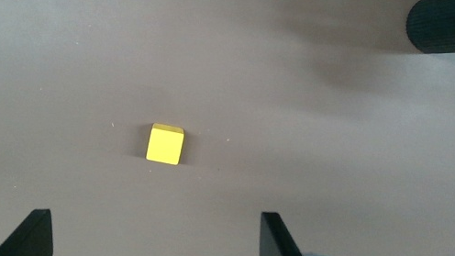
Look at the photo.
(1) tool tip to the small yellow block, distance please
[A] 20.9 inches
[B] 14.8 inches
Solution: B
